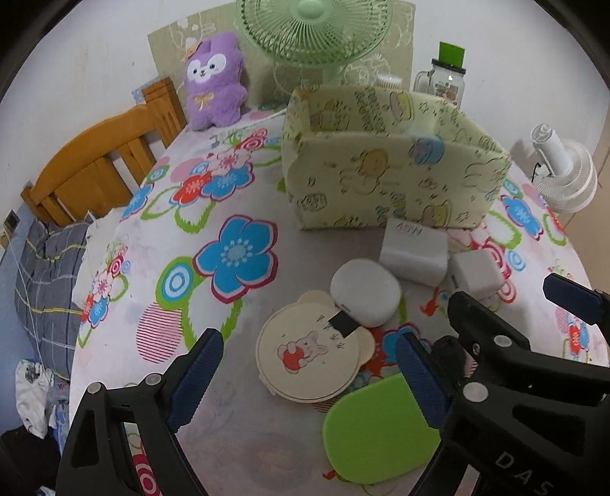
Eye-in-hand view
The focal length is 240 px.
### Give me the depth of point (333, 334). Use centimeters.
approx. 15.7 centimeters

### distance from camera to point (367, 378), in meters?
approx. 0.146 meters

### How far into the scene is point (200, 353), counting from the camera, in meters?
approx. 0.087 meters

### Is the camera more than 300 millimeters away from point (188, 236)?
no

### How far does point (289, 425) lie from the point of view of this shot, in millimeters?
approx. 132 millimeters

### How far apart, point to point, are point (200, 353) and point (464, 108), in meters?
approx. 0.746 meters

